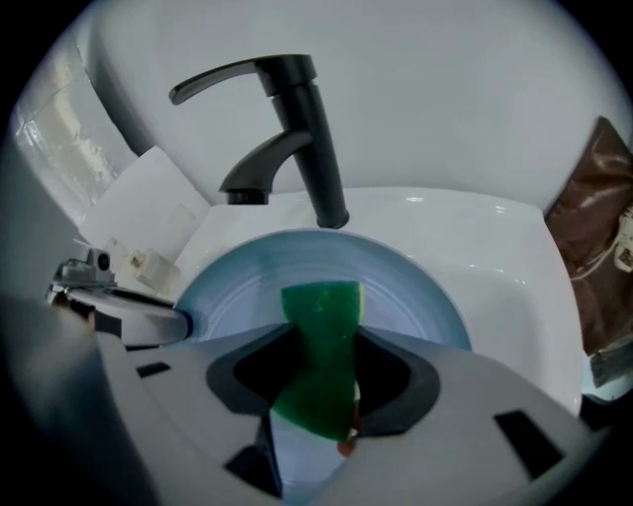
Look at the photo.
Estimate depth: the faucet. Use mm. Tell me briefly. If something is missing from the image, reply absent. Estimated at 99mm.
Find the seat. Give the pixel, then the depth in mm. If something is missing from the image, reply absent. absent
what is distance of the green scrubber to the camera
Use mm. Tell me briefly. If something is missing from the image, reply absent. It's 90mm away.
